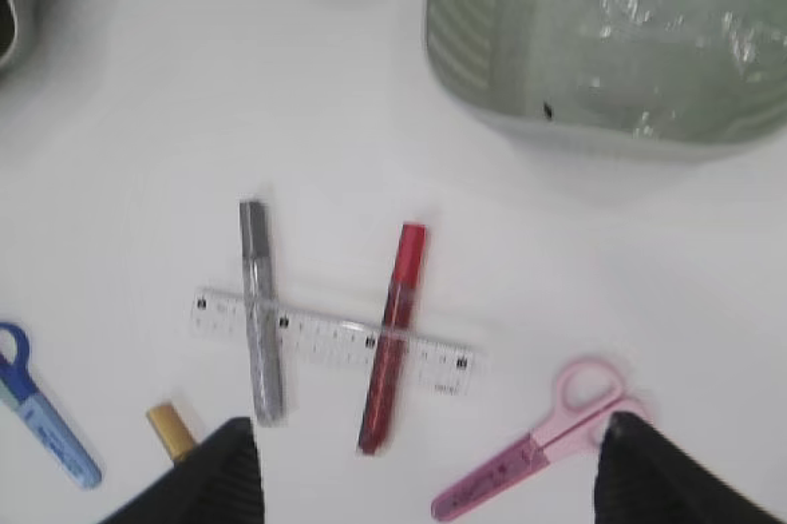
Which way, left or right in the camera's view, would the red glue pen near 411,243 move if kicked on the side turned away from the pink scissors?

right

Should a rope on the pink scissors be pulled leftwards to centre it in the frame?

yes

If the red glue pen near 411,243 were stacked directly on top of the silver glue pen near 265,374, which way would the red glue pen near 411,243 have to shift sideways in the image: left or right?

left

